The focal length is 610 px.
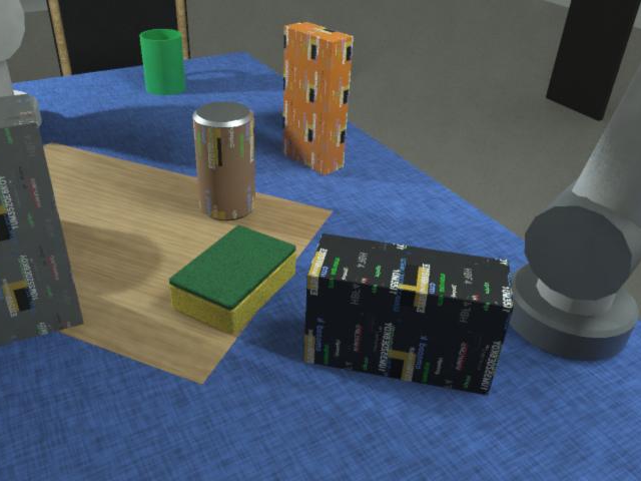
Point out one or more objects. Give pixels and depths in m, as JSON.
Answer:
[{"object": "box", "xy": [407, 312], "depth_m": 0.473}, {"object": "mug", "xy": [163, 61], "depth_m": 0.986}, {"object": "can", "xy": [225, 159], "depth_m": 0.656}]

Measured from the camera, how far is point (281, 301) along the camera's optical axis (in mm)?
591

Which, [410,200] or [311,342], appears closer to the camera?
[311,342]

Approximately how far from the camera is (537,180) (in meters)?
2.669

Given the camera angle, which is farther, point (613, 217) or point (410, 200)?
point (410, 200)

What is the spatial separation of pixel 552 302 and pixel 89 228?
0.487 metres

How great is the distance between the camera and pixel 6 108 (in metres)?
0.456

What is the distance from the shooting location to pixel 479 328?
46.8 cm

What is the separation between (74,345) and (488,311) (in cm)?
34.9

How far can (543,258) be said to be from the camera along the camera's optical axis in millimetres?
520

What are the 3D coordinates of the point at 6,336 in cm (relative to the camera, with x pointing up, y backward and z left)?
(-8.3, -51.9, 27.1)

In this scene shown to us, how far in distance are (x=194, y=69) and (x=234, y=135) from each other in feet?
1.789

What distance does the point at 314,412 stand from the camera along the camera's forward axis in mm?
481

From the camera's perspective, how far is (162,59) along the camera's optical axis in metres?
0.984

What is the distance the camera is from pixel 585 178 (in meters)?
0.495

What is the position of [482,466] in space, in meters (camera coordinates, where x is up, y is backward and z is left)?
(-0.164, -0.449, -0.117)

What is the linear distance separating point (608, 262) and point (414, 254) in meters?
0.149
